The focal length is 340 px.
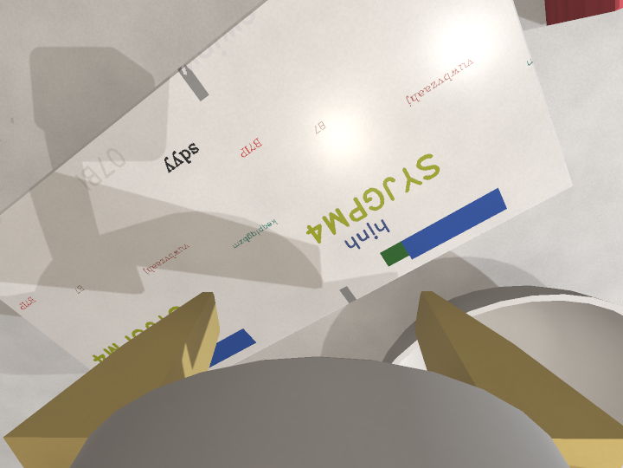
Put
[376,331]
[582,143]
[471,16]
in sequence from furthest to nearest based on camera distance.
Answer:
[376,331]
[582,143]
[471,16]

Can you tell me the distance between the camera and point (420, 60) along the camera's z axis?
9.3 cm

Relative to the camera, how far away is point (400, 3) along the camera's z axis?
0.088 m

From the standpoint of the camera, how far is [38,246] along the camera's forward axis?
0.116m

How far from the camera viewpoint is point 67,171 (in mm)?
105

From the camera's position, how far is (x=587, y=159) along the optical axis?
0.511 ft

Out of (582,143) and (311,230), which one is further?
(582,143)

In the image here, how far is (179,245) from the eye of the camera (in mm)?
116

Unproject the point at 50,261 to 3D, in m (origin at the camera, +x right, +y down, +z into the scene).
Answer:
(-0.092, 0.010, 0.118)

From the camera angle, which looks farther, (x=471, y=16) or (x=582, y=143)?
(x=582, y=143)

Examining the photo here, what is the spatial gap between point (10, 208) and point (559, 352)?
0.264m

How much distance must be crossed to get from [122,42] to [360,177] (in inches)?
4.34

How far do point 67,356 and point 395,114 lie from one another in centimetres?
22.7

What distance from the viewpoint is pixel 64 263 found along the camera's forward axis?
11.9cm

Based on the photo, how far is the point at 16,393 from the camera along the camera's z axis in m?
0.213

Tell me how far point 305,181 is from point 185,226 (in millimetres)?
43

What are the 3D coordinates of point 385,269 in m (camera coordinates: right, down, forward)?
(0.027, 0.013, 0.122)

